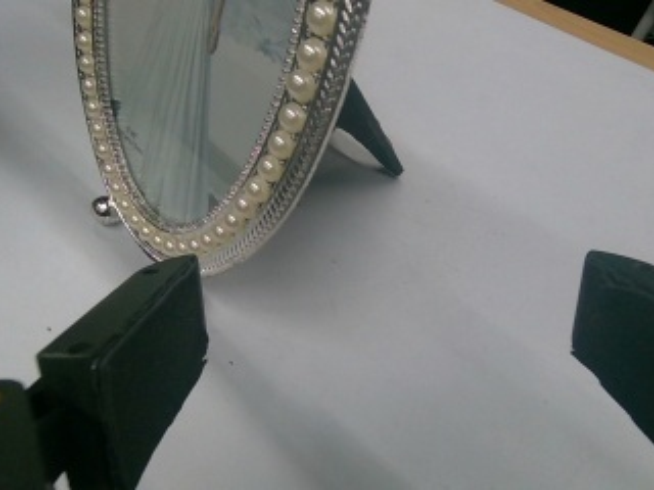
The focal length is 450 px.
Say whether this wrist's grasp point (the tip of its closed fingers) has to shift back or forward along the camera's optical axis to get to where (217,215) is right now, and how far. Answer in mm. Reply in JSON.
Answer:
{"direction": "forward", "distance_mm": 27}

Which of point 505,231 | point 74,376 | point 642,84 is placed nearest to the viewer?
point 74,376

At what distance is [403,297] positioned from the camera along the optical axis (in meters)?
0.179

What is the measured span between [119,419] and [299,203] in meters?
0.150

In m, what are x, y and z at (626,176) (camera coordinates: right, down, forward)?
(0.170, -0.039, 0.241)

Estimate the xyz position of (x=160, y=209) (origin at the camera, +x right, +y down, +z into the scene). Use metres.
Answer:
(-0.060, -0.013, 0.163)

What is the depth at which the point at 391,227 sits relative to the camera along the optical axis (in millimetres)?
202

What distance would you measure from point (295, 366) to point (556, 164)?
0.185 meters

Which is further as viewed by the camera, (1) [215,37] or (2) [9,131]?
(2) [9,131]

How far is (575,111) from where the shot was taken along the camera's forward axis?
0.277 metres

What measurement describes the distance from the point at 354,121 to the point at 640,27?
66.71 inches

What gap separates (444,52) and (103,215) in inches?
9.65

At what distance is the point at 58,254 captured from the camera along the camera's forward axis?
7.07 inches

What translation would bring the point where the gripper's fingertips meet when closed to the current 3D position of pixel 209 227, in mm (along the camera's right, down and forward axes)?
(-52, -12, 30)

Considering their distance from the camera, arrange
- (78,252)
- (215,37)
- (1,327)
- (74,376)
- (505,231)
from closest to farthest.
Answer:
(74,376)
(215,37)
(1,327)
(78,252)
(505,231)

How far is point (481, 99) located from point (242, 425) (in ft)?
0.769

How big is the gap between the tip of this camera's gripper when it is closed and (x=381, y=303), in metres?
0.068

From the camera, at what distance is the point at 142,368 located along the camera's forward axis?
0.071 m

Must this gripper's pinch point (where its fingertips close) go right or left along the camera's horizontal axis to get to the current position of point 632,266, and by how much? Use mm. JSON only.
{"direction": "right", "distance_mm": 43}

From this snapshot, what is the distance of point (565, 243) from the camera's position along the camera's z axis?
205 mm

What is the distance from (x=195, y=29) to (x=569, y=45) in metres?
0.315

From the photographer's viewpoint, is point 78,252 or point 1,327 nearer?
point 1,327

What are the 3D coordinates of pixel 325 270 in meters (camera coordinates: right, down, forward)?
(0.000, 0.011, 0.185)

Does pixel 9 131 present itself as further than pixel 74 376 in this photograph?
Yes

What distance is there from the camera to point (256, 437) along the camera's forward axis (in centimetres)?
14.3

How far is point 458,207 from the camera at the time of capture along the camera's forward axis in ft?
0.701

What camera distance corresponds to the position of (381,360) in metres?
0.162
